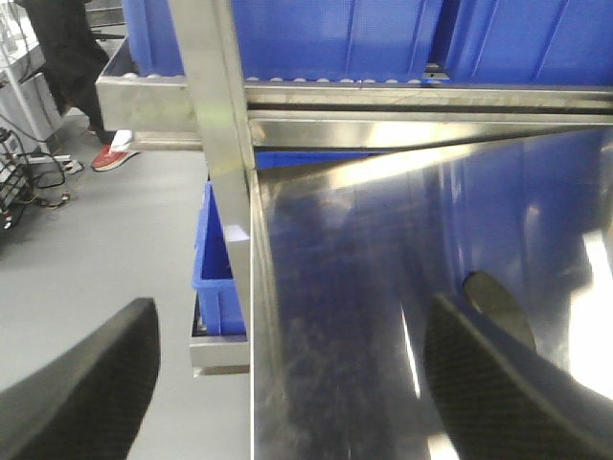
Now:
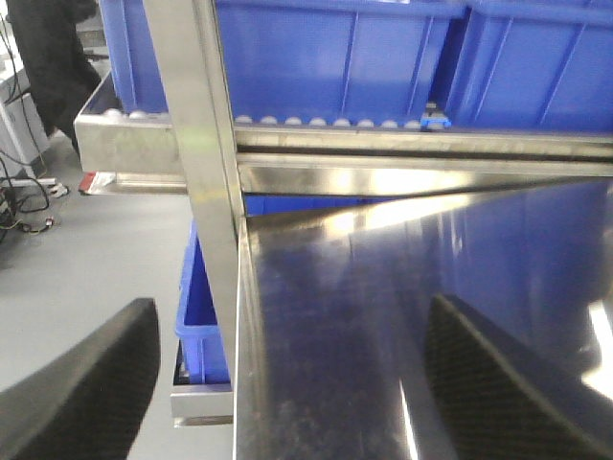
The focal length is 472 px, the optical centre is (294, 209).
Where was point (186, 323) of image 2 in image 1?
[202, 277]
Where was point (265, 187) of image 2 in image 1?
[274, 141]
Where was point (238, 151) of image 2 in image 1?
[249, 108]
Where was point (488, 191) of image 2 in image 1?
[486, 141]
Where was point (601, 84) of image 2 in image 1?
[594, 39]
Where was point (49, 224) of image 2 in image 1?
[65, 199]
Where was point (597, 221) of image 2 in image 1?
[586, 166]
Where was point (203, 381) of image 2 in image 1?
[219, 333]
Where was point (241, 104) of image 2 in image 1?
[250, 67]
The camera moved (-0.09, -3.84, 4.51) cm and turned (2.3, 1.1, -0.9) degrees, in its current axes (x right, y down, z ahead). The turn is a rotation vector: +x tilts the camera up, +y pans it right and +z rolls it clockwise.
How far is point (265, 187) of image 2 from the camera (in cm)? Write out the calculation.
Match in image 1: (274, 141)
Lens distortion: small
Without the rotation = (274, 141) rotated by (-2.3, -1.1, 0.9) degrees = (266, 160)
Parallax in y = 160 - 187 = -27 px
Pixels from centre = 160 - 209 = -49 px
Depth = (focal length * move down - pixels from centre * move ahead) / parallax = (472 * (-3.84) - (-49) * 4.51) / (-27) = (-1812.48 - (-220.99)) / (-27) = -1591.49 / (-27) = 58.9 cm
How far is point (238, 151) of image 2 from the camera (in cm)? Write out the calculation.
Match in image 1: (249, 108)
Lens distortion: small
Without the rotation = (249, 108) rotated by (-2.3, -1.1, 0.9) degrees = (242, 127)
Parallax in y = 127 - 151 = -24 px
Pixels from centre = 127 - 209 = -82 px
Depth = (focal length * move down - pixels from centre * move ahead) / parallax = (472 * (-3.84) - (-82) * 4.51) / (-24) = (-1812.48 - (-369.82)) / (-24) = -1442.66 / (-24) = 60.1 cm
